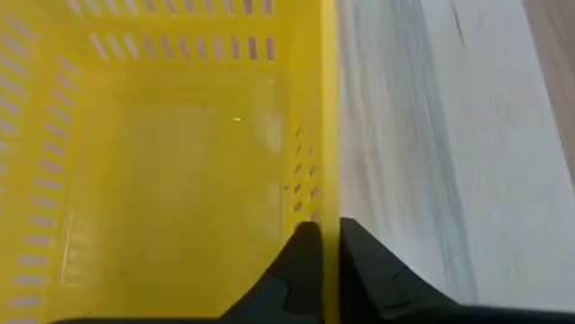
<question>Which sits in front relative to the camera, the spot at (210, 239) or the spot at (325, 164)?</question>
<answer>the spot at (325, 164)</answer>
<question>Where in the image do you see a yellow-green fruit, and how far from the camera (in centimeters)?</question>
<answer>I don't see the yellow-green fruit anywhere in the frame.</answer>
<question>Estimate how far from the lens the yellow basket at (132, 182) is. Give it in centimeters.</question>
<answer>roughly 16.9 cm</answer>
